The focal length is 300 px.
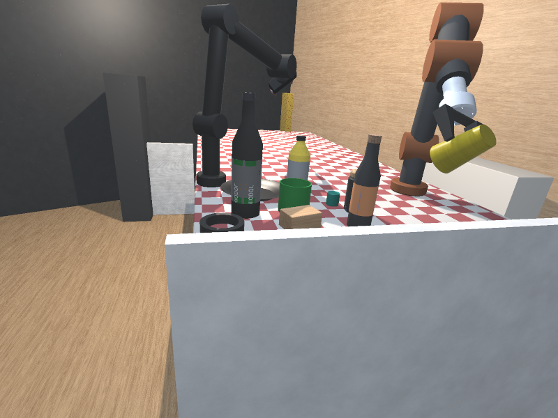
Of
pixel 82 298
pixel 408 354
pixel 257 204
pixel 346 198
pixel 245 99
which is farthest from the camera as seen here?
pixel 82 298

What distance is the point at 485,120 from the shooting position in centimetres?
236.7

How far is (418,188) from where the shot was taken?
1030 millimetres

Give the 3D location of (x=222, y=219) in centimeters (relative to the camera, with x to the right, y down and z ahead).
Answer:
(-13.6, 2.6, 72.2)

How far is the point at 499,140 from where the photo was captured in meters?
2.315

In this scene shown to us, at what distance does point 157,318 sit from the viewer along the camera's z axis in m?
1.625

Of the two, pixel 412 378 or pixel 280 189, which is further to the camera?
pixel 280 189

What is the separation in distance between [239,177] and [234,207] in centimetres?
8.2

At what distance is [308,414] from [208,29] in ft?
3.190

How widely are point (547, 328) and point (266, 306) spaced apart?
18.30 inches

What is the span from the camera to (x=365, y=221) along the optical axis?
2.407ft

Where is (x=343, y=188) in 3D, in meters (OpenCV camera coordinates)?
(0.232, -0.074, 1.073)

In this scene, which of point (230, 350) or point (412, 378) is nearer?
point (230, 350)

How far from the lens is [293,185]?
85.4 cm

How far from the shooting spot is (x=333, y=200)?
88.1 cm

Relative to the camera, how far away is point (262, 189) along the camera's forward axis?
986 millimetres

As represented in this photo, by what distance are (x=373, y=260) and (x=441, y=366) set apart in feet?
0.802
